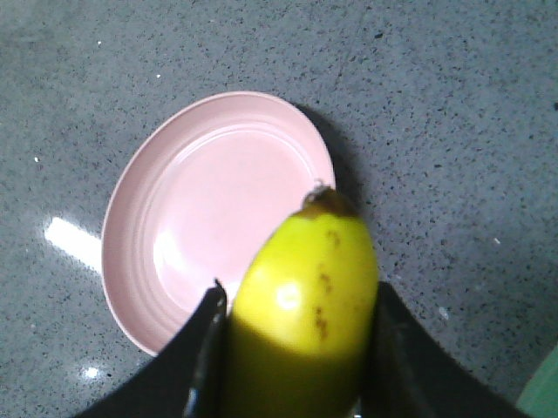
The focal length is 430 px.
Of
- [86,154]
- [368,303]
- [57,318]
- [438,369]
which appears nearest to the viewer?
[438,369]

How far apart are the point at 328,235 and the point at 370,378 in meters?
0.030

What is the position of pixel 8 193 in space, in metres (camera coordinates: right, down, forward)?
(-0.293, -0.007, 0.460)

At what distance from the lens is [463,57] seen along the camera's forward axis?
279mm

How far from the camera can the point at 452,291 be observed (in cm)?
23.5

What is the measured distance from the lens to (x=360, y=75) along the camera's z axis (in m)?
0.310

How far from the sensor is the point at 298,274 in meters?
0.088

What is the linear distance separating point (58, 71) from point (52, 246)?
8.81 inches

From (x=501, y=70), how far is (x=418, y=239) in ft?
0.386

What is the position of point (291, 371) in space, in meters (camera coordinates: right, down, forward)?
(0.002, 0.033, 0.083)

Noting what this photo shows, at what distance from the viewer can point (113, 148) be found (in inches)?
16.06

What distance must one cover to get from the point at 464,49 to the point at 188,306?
25.4 centimetres

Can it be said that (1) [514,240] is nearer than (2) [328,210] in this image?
No

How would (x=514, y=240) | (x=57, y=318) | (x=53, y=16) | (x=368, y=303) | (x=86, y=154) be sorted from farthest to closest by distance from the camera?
(x=53, y=16), (x=86, y=154), (x=57, y=318), (x=514, y=240), (x=368, y=303)

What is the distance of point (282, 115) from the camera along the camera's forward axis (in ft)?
0.994

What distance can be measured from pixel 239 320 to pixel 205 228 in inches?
9.22

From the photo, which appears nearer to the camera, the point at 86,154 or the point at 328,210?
the point at 328,210

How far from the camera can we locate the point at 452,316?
0.230 metres

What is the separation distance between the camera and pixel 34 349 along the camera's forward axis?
0.364 m

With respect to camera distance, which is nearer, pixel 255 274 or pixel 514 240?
pixel 255 274

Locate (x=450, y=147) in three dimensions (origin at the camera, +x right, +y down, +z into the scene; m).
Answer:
(0.102, -0.032, 0.262)

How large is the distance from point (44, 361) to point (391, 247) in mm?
298

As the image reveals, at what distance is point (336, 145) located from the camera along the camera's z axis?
0.299m
